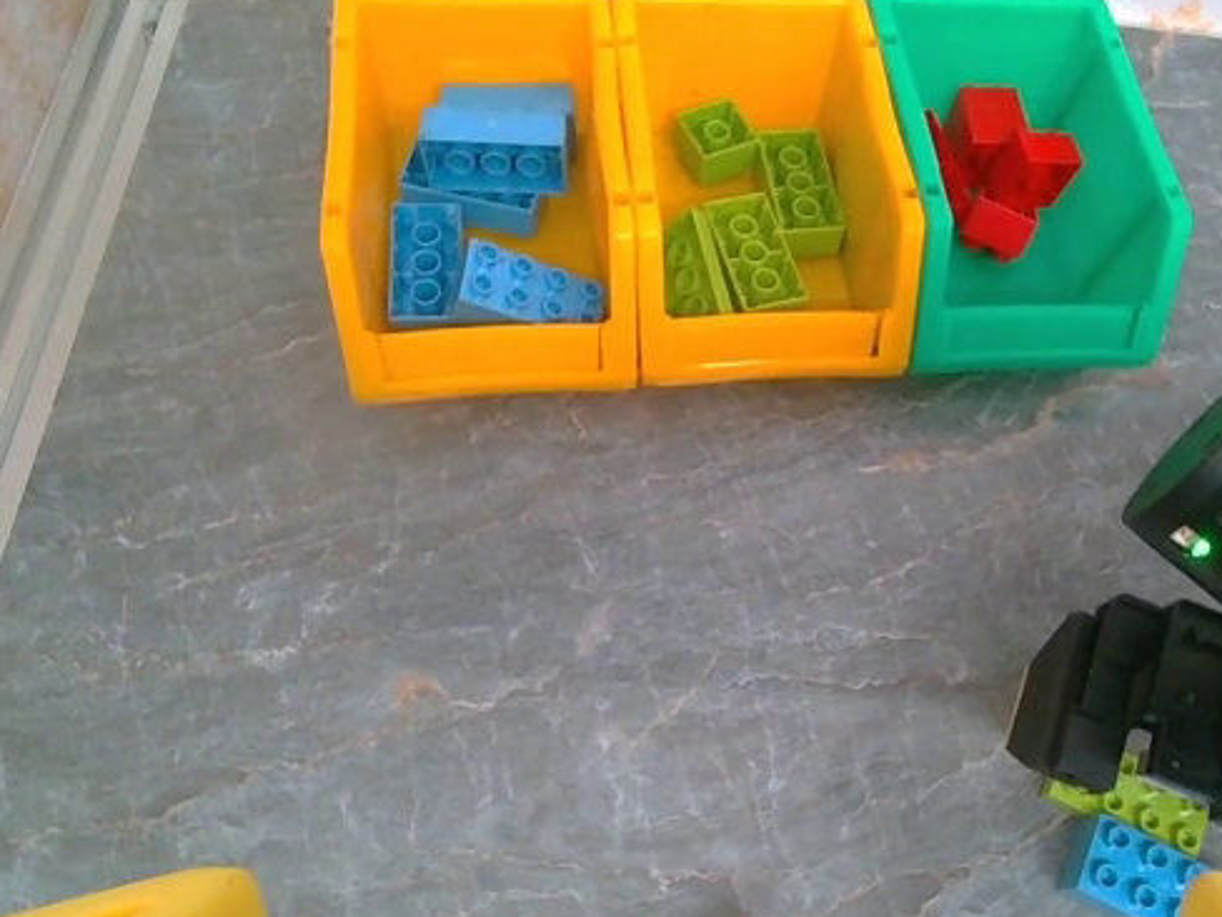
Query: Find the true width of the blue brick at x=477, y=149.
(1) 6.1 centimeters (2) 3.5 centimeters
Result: (2) 3.5 centimeters
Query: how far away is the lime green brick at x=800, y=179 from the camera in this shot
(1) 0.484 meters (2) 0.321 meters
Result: (1) 0.484 meters
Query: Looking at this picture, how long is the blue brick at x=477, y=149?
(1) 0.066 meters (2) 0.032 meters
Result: (1) 0.066 meters
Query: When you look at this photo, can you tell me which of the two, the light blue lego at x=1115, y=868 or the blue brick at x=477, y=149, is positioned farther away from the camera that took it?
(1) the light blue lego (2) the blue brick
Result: (2) the blue brick
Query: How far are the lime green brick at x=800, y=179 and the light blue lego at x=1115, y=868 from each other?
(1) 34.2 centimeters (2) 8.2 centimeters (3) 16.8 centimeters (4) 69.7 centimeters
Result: (1) 34.2 centimeters
